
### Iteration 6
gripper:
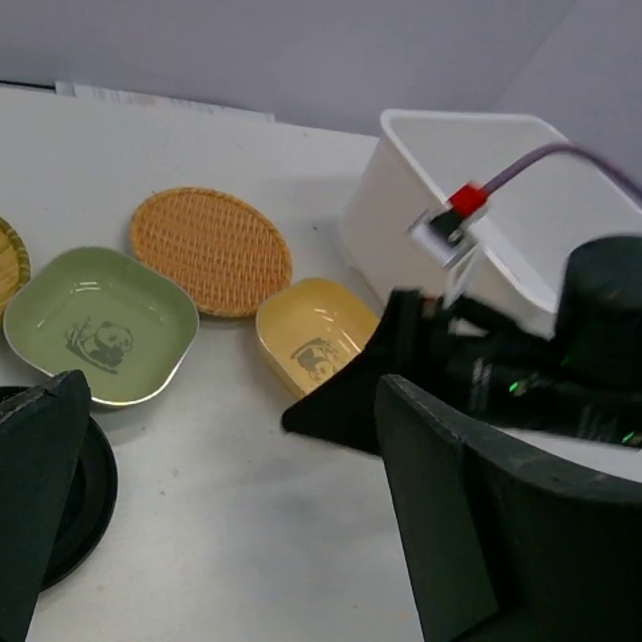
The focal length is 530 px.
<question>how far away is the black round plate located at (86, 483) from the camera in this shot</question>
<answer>Along the camera's viewing axis, the black round plate located at (86, 483) is 37.8 cm out.</answer>
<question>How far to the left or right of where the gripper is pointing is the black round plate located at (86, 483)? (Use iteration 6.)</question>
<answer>Lining my fingers up with the black round plate located at (86, 483) takes a sideways move of 11.2 cm left.</answer>

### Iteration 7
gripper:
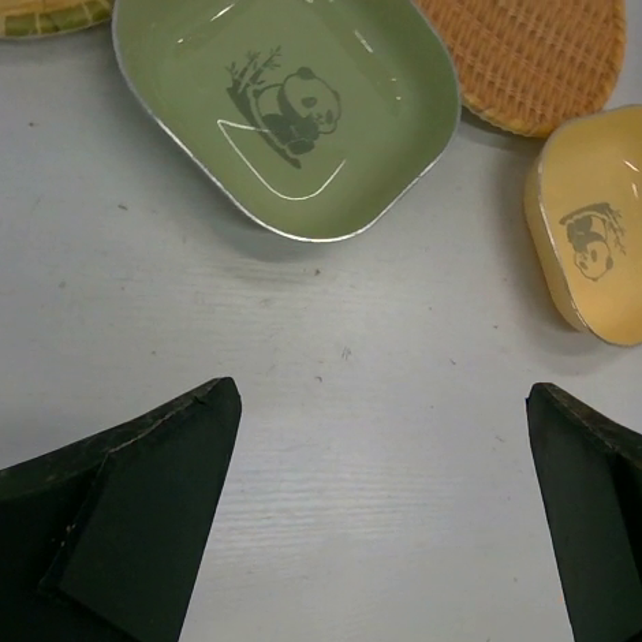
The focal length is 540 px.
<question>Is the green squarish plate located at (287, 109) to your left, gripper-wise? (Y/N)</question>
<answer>Y</answer>
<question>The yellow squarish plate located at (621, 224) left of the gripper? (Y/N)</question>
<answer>N</answer>

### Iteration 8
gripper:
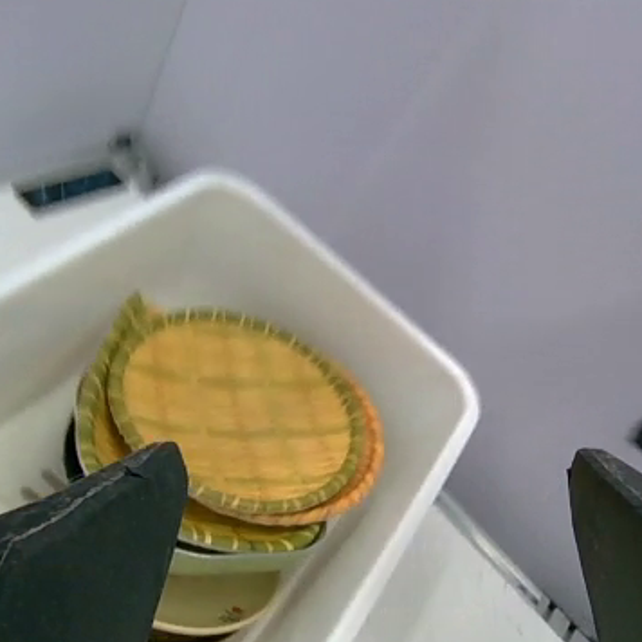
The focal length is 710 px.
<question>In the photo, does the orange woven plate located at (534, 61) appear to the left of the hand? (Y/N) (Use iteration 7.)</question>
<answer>N</answer>
